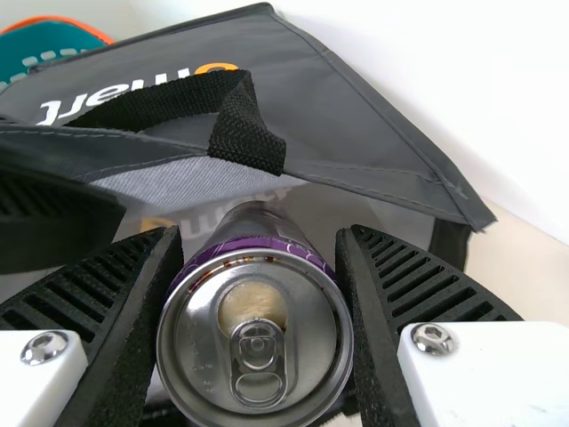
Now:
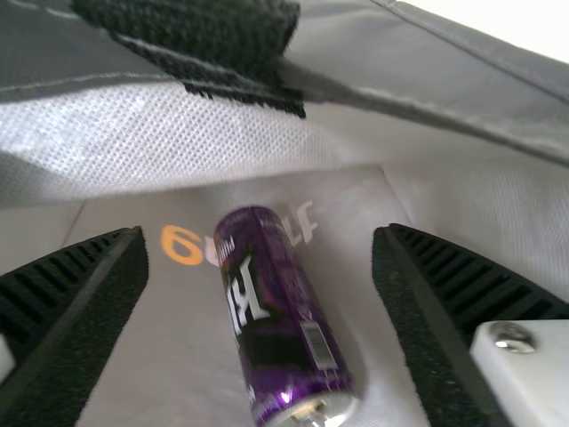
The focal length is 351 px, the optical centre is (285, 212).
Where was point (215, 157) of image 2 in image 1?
[234, 187]
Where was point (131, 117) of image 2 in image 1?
[192, 172]
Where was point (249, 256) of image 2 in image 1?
hidden
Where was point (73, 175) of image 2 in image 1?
[159, 203]
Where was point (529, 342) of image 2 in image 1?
on the gripper
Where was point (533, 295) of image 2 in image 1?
on the gripper
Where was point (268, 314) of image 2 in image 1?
hidden
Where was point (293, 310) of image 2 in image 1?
hidden
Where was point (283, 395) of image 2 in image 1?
hidden
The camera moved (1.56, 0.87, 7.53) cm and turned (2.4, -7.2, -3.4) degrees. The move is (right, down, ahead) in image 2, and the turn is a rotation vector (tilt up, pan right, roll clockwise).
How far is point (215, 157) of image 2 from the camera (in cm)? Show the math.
Match in image 1: (234, 187)
Lens distortion: small
Corrected for the turn = (234, 187) rotated by (-2.4, 7.2, 3.4) degrees = (280, 200)
Parallax in x = 280 - 215 = 65 px
Pixels from centre = 280 - 285 = -5 px
Depth = (focal length · move right - pixels from centre · move ahead) / parallax = (351 · 1.56 - (-5) · 7.53) / 65 = (547.56 - (-37.65)) / 65 = 585.21 / 65 = 9.0 cm
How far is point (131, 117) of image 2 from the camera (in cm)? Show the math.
Match in image 1: (192, 172)
Lens distortion: small
Corrected for the turn = (192, 172) rotated by (-2.4, 7.2, 3.4) degrees = (240, 184)
Parallax in x = 240 - 131 = 109 px
Pixels from centre = 240 - 285 = -45 px
Depth = (focal length · move right - pixels from centre · move ahead) / parallax = (351 · 1.56 - (-45) · 7.53) / 109 = (547.56 - (-338.85)) / 109 = 886.41 / 109 = 8.1 cm
